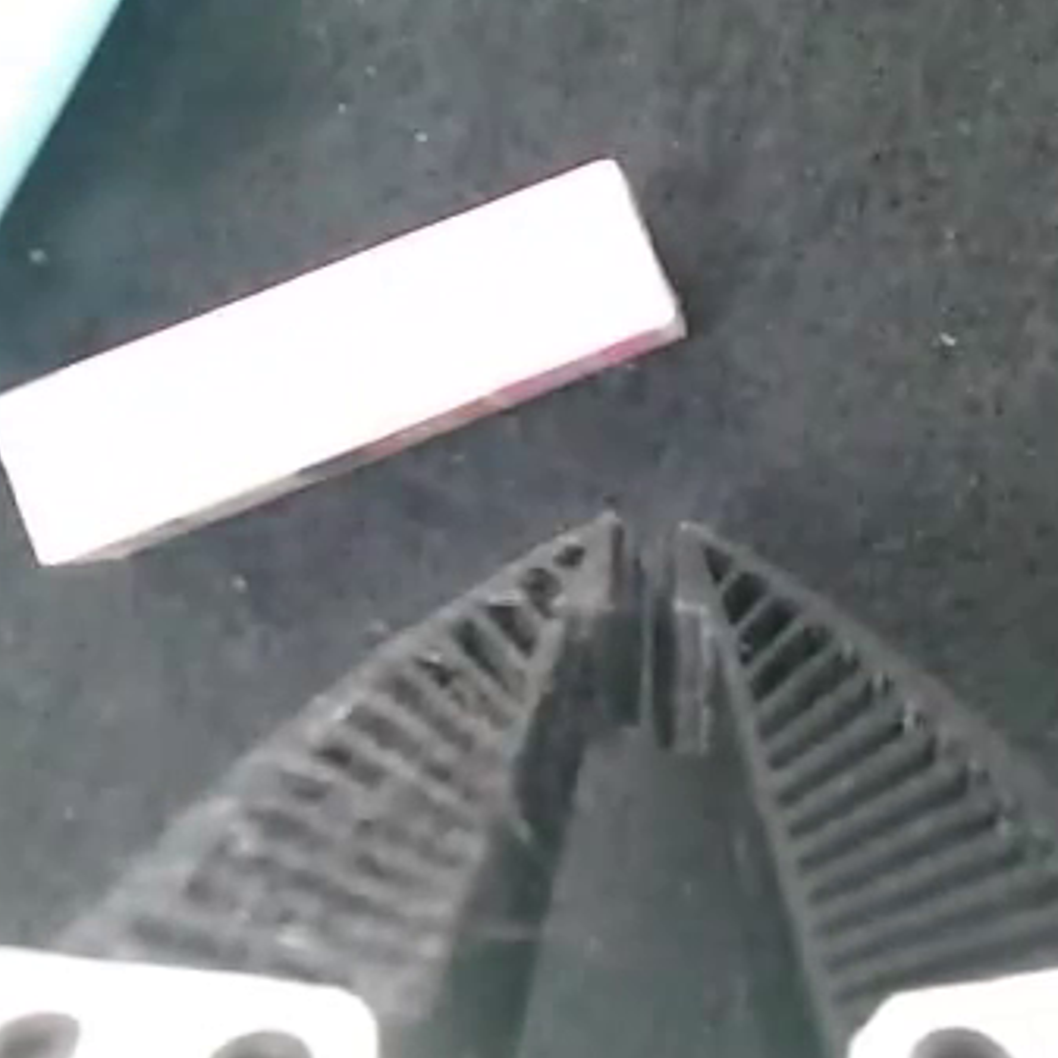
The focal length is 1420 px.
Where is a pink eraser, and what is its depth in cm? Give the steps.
Location: (331, 409)
Edges: (14, 493), (652, 245)
Apparent size = √((652 - 14)² + (493 - 245)²) = 685 px
True size ≈ 7.5 cm
Depth = focal length × true size / apparent size = 1420 × 7.5 / 685 = 15.5 cm
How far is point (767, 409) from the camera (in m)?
0.171
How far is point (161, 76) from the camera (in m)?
0.177
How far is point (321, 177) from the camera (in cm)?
17.5
